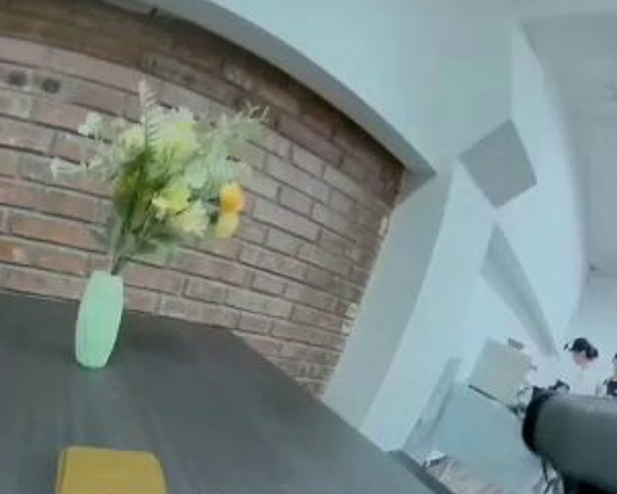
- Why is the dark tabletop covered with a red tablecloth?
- It isn't; the tabletop is bare.
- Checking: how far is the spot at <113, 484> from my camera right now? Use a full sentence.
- Looking through the camera, the spot at <113, 484> is about 134 millimetres away.
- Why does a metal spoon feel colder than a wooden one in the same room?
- Metal conducts heat away from your hand faster than wood does.
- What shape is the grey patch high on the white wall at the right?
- Roughly a tilted square or diamond.
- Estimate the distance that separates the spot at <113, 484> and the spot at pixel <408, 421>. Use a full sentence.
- A straight line from the spot at <113, 484> to the spot at pixel <408, 421> would be 1300 millimetres long.
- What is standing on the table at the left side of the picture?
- It's a pale green vase holding a bunch of flowers.
